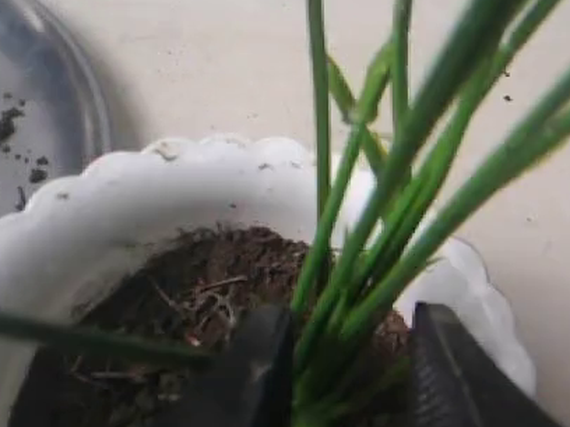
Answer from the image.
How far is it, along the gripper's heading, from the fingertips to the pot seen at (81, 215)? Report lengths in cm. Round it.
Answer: 4
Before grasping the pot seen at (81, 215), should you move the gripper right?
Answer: nope
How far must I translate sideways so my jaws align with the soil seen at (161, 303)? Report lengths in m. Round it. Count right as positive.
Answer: -0.05
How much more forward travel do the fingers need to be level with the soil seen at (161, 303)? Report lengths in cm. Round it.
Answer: 4
